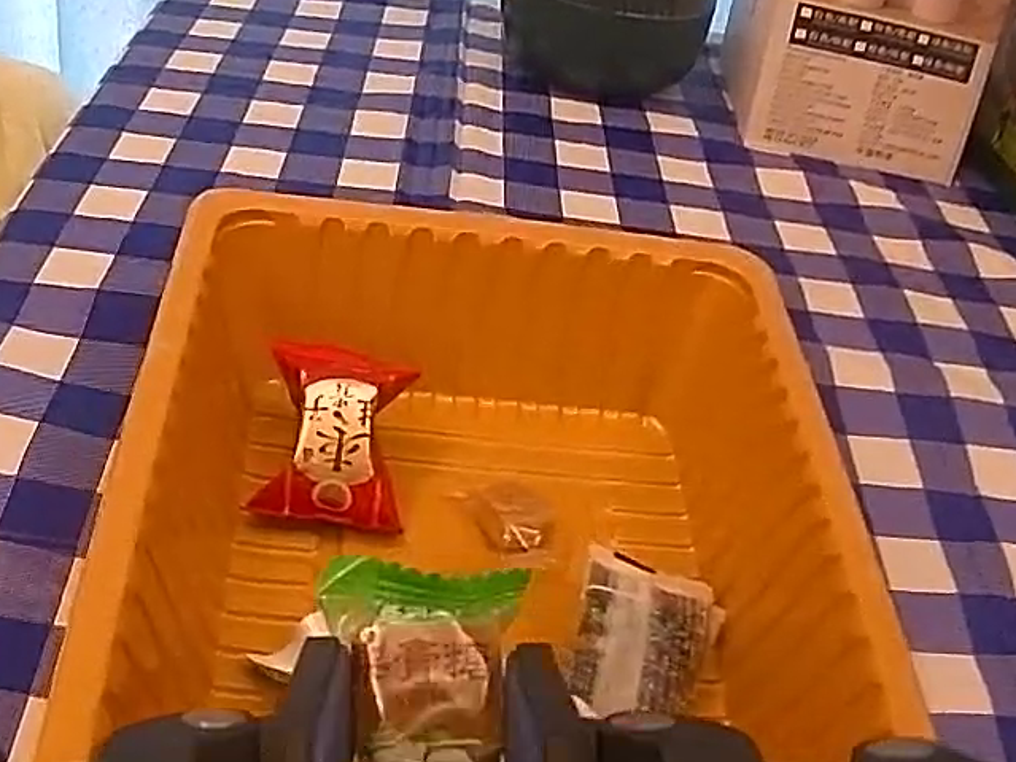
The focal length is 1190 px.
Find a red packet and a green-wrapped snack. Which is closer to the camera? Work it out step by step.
Red packet: pixel (333, 450), depth ≈ 38.2 cm
Green-wrapped snack: pixel (422, 662), depth ≈ 14.6 cm
Compare the depths: 14.6 < 38.2
Closer to the camera: green-wrapped snack
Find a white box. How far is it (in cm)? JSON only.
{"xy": [878, 2], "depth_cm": 59.6}
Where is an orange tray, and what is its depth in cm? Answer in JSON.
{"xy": [802, 390], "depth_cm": 38.0}
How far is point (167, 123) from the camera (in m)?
0.589
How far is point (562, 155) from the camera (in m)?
0.614
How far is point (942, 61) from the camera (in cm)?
60.9
